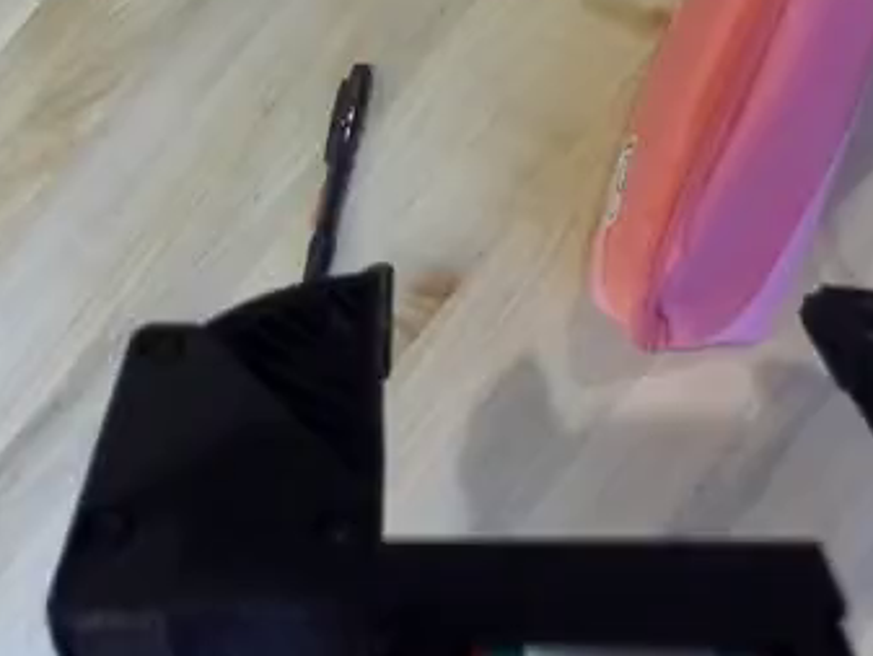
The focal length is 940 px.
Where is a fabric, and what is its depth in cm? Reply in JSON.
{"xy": [765, 60], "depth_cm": 35.6}
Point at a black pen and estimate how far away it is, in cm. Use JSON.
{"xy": [343, 136], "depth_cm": 48.2}
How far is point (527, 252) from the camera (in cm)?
44.8
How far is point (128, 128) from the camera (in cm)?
52.9
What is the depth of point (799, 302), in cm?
40.9
